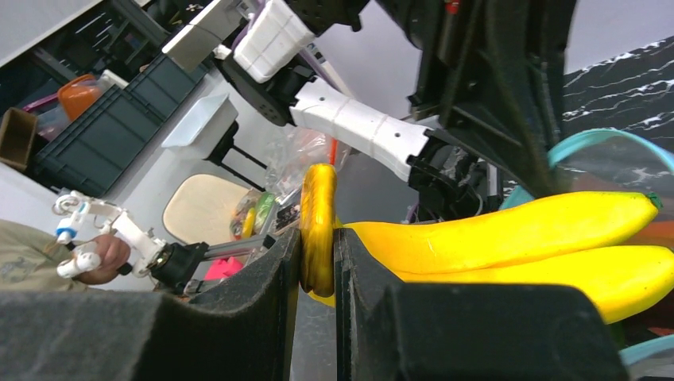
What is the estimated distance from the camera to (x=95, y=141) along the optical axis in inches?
73.65

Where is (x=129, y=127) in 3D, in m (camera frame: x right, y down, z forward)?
(-1.212, -0.390, 1.996)

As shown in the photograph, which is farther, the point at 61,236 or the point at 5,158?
the point at 5,158

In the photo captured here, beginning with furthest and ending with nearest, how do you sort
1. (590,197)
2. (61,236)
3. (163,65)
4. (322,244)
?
(163,65) > (61,236) > (590,197) > (322,244)

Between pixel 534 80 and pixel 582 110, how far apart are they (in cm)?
42.3

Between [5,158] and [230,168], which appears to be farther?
[230,168]

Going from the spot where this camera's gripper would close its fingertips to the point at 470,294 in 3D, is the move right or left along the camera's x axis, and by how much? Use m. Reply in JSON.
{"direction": "right", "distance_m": 0.021}

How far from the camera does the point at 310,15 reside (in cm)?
30.2

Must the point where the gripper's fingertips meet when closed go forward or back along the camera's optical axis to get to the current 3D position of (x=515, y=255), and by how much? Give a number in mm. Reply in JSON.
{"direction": "forward", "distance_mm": 23}

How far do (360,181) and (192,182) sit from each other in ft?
3.533

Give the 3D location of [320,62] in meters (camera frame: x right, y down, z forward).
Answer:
(-0.035, -0.276, 0.721)

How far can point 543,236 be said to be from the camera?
0.564 ft

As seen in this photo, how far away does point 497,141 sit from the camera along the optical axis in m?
0.213

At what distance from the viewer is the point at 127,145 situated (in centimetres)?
197.9

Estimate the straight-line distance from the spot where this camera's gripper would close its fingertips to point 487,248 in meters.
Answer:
0.093

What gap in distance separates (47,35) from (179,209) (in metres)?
1.502

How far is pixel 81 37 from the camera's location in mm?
2105

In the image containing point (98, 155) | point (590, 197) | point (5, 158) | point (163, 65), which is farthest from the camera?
point (163, 65)

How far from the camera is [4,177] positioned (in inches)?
61.09

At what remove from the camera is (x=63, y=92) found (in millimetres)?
1897

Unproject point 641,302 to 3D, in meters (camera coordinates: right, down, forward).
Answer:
(0.134, 0.048, 0.150)

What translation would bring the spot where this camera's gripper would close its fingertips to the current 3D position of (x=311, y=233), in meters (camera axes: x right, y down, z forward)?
(-0.001, -0.003, -0.024)

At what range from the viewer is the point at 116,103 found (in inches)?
77.41

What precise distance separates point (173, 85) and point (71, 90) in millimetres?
543

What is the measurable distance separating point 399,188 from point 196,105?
1.861 metres

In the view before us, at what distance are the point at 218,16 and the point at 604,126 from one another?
82.0 cm

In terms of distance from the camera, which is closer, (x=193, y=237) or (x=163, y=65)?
(x=193, y=237)
